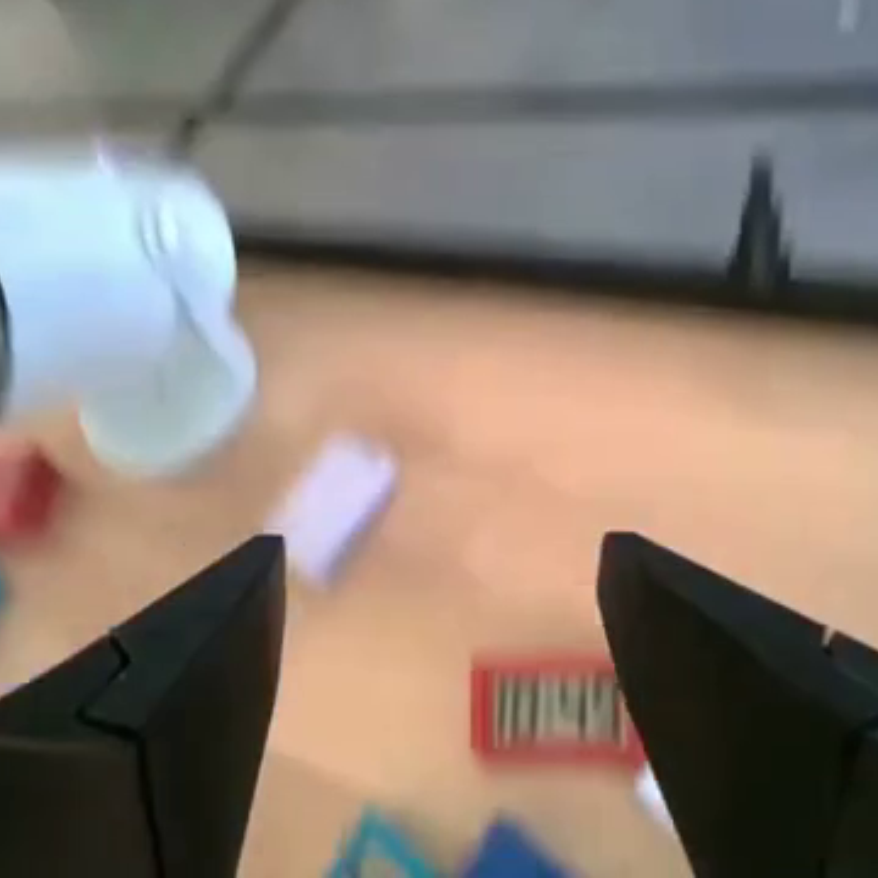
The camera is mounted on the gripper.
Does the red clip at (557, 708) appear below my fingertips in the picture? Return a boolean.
true
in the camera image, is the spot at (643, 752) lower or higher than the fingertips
lower
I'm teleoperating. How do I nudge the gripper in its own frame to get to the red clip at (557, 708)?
right by 5.5 centimeters, down by 13.8 centimeters, forward by 13.8 centimeters
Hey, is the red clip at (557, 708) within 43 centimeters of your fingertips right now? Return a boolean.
true
